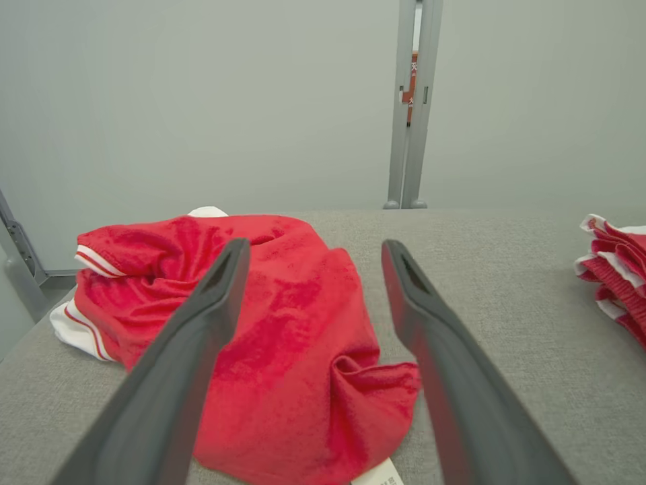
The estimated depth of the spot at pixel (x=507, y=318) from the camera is 28.0cm.
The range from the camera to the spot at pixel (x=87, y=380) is 24.3cm.
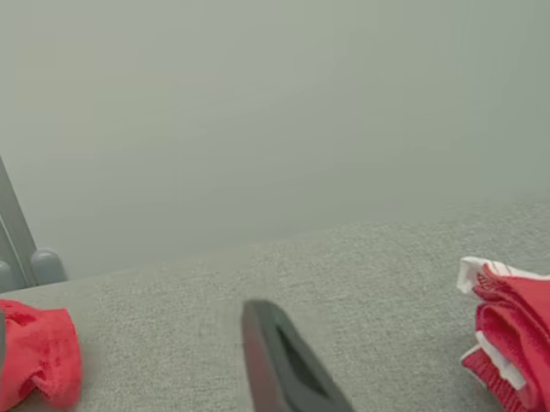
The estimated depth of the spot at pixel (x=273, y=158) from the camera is 73.0cm.
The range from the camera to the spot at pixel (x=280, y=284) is 37.1cm.
